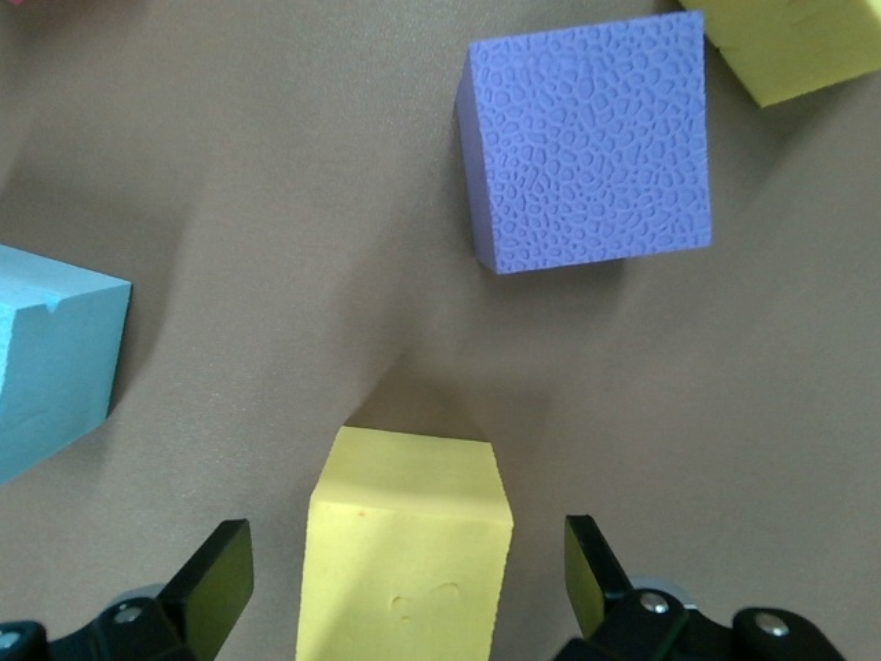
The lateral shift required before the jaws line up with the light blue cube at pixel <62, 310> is 107 mm to the left.
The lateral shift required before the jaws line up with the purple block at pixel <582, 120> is 47 mm to the right.
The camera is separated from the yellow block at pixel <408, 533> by 155 mm.
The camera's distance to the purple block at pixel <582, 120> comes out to 137 mm.
